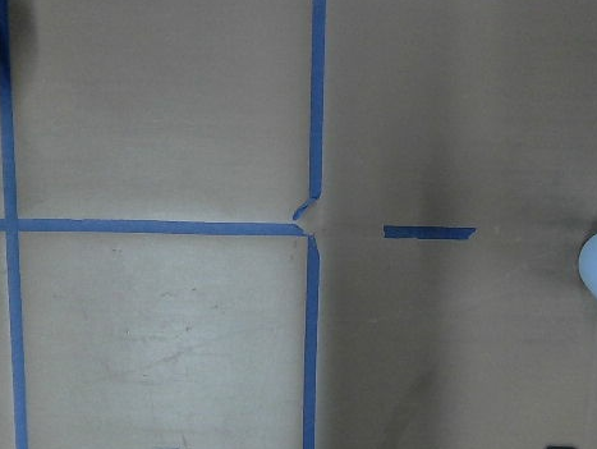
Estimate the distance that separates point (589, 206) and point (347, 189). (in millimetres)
196
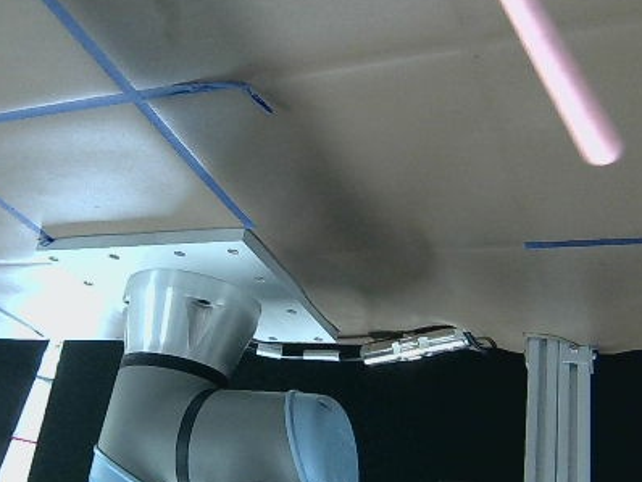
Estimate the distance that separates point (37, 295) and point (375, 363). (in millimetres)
433
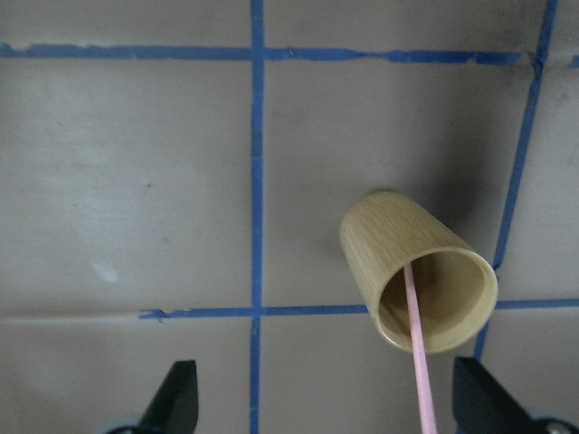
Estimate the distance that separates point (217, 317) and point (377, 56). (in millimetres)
280
